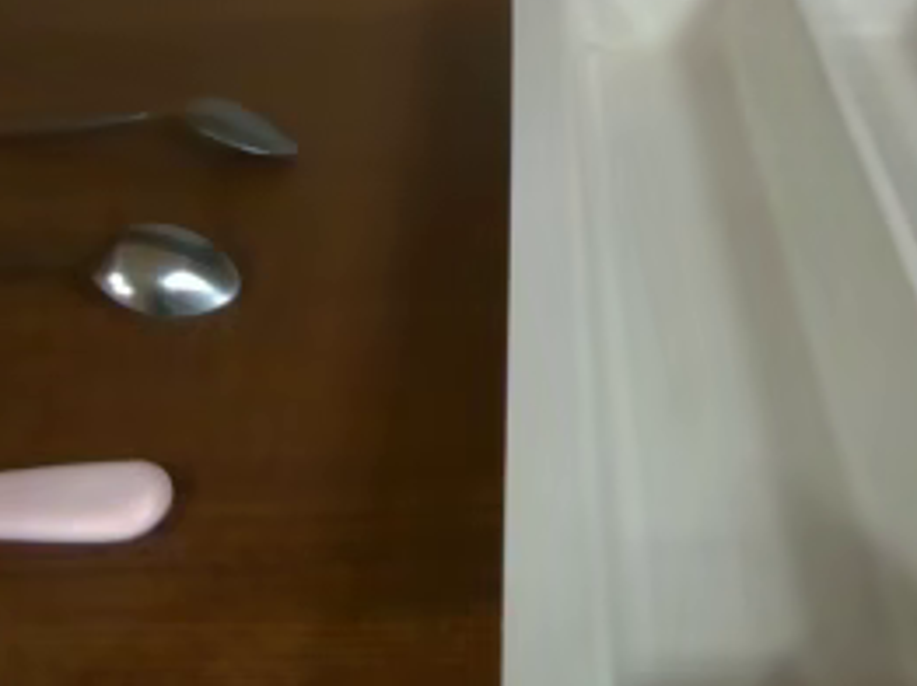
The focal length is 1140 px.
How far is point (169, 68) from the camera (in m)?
0.438
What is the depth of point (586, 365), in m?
0.234
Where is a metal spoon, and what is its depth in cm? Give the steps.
Location: (166, 274)
Opposite edges: (96, 271), (236, 271)
Apparent span = 236 - 96 = 140 px
Actual span ~ 4.0 cm
Distance = focal length * actual span / apparent span = 1140 * 4.0 / 140 = 32.6 cm
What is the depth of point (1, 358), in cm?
31.9
